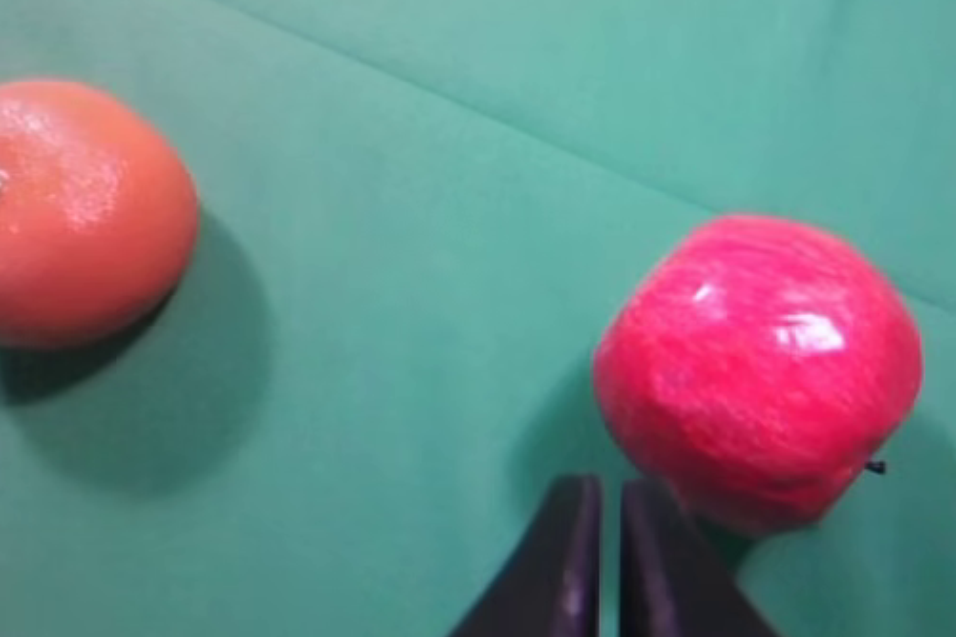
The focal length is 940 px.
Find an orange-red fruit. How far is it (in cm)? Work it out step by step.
Pixel: (94, 191)
Edges: (97, 90), (97, 338)
Size in pixels = 338 - 90 = 248 px
Physical size ≈ 7.1 cm
Distance = focal length * physical size / size in pixels = 940 * 7.1 / 248 = 26.9 cm
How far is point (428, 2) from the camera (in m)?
0.319
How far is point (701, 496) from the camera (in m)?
0.220
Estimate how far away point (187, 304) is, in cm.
29.1
